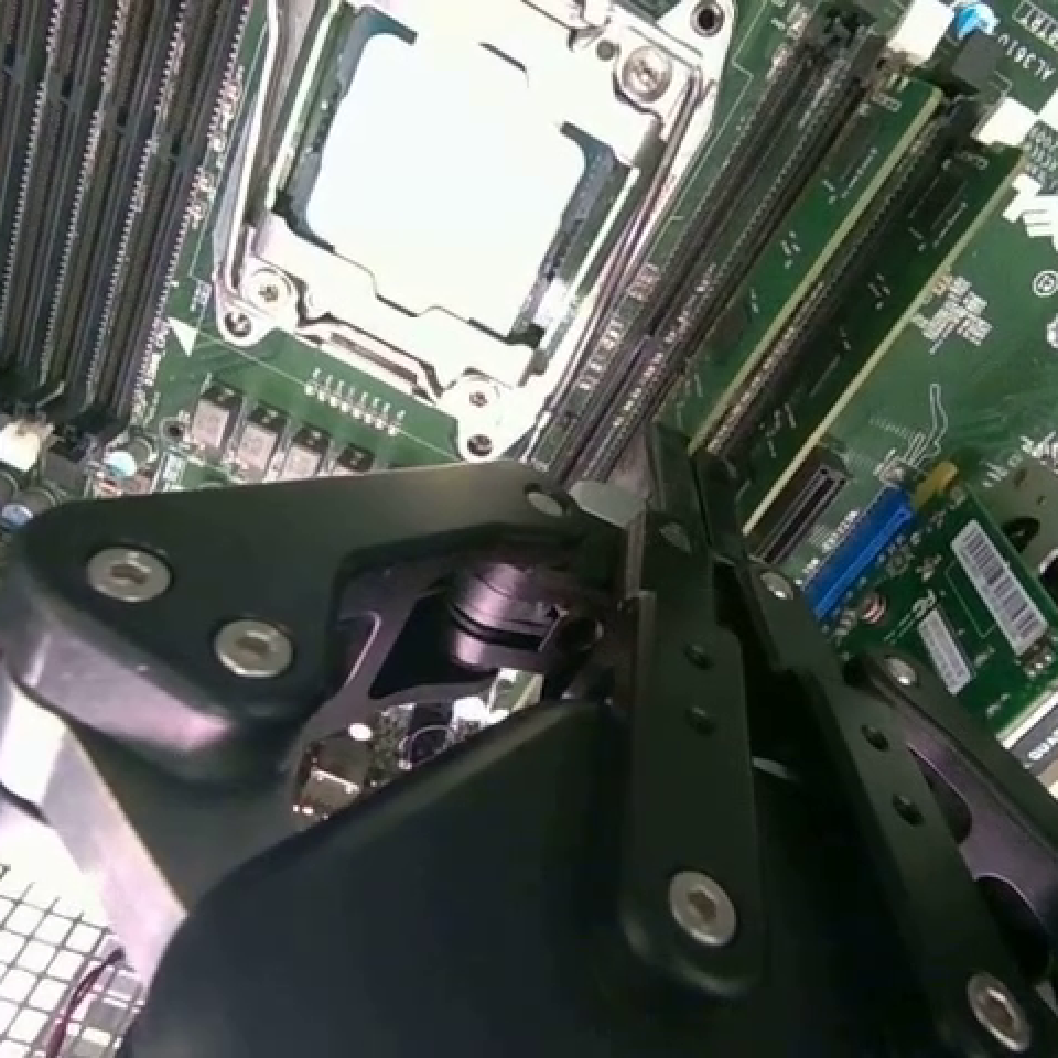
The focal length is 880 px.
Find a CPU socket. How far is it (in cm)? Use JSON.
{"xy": [457, 181], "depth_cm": 15.9}
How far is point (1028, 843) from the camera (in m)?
0.099
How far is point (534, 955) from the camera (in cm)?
6.1
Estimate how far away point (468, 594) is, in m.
0.110
